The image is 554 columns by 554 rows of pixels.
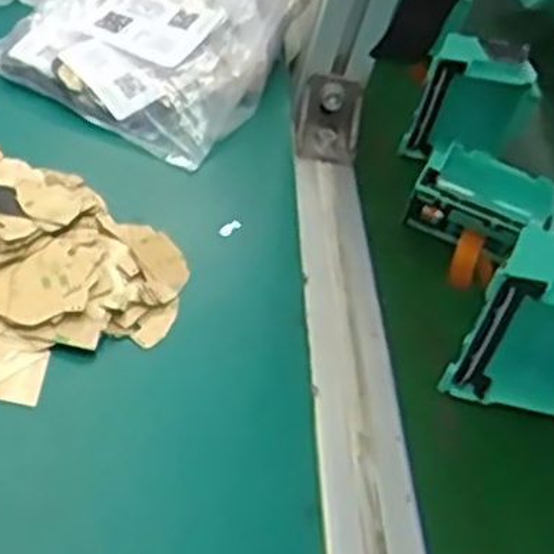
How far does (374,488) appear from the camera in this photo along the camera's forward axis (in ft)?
1.194

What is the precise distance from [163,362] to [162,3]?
266mm

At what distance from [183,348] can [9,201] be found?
4.34 inches

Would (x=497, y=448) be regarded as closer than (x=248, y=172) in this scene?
Yes

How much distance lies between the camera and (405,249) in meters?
0.505

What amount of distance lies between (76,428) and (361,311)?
6.16 inches

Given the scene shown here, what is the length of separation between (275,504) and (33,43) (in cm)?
33.1

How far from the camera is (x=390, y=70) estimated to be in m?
0.597

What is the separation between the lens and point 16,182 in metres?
0.424

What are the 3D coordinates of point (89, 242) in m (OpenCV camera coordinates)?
(-0.086, -0.015, 0.404)

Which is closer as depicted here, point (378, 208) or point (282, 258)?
point (282, 258)

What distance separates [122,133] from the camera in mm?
500

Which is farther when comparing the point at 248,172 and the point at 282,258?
the point at 248,172

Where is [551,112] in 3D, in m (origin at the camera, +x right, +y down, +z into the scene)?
(0.207, -0.126, 0.697)

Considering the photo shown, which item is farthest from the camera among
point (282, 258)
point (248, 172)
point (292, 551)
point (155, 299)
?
point (248, 172)

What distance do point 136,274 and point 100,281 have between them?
0.023 meters

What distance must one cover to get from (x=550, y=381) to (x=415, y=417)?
6.8 centimetres

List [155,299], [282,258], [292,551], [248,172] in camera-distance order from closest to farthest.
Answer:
[292,551] → [155,299] → [282,258] → [248,172]

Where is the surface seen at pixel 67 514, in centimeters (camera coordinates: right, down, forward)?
(-7.6, 8.5, 33.0)

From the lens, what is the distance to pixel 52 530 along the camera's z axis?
1.067 feet

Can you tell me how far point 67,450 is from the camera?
346 mm

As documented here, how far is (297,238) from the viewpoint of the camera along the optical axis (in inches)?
18.55

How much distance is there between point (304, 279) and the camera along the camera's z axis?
0.447 meters
